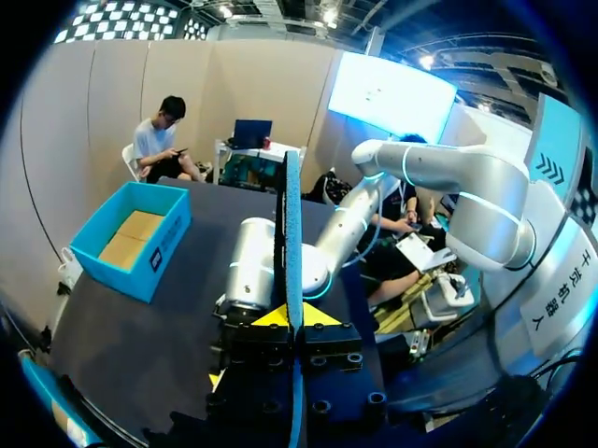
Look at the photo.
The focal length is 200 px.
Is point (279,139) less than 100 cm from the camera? Nope
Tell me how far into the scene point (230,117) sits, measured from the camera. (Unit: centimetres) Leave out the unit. 203.3
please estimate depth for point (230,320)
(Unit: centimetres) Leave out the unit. 33.3
